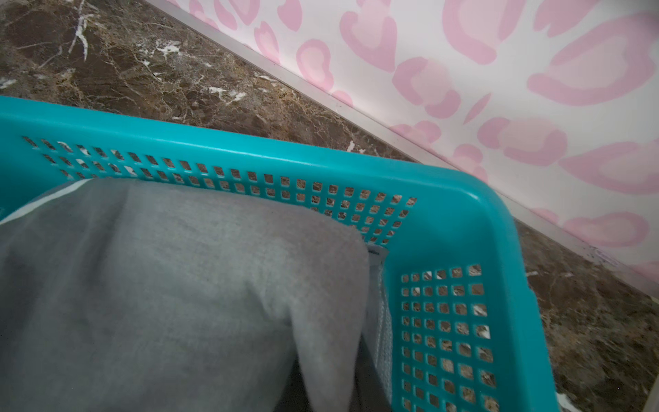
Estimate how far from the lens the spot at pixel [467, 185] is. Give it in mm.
Roughly 141 mm.
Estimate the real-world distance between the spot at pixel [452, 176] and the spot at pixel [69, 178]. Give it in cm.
Roughly 26.2 cm.
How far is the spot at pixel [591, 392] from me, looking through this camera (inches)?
Roughly 8.1 in.
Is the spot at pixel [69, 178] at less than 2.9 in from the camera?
Nope.
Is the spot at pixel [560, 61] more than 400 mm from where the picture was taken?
Nope.
